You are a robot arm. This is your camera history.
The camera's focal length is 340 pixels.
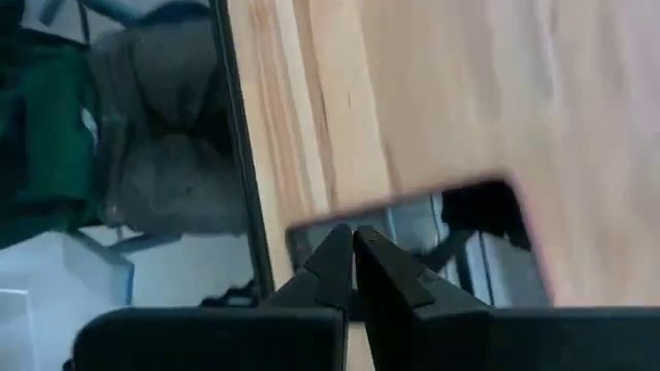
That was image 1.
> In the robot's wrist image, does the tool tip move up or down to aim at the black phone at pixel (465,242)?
Needs to go down.
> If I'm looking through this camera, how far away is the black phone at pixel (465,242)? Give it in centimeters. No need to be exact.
I'd estimate 19 centimetres.
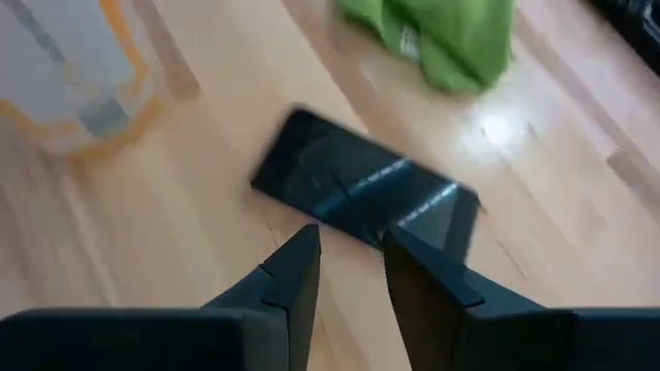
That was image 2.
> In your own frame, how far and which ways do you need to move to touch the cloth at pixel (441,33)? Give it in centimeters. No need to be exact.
8 centimetres to the right, 7 centimetres up and 18 centimetres forward, relative to the hand.
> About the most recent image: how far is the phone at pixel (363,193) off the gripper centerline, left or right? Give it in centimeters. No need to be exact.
1 centimetre to the right, roughly.
